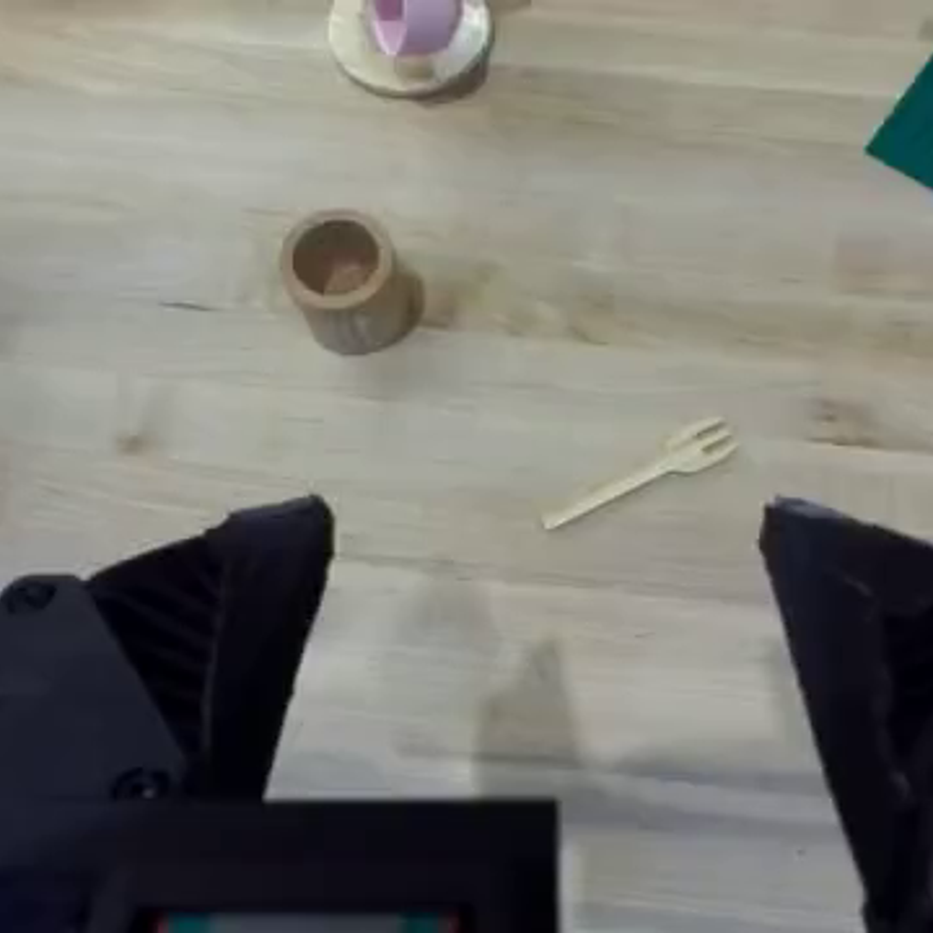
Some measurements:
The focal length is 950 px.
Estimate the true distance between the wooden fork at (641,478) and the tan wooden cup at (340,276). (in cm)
19.4 centimeters
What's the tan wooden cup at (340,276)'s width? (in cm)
5.6 centimeters
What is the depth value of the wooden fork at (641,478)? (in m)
0.495 meters
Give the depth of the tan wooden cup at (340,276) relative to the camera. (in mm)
511 millimeters
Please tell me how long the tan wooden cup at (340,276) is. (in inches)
3.1 inches
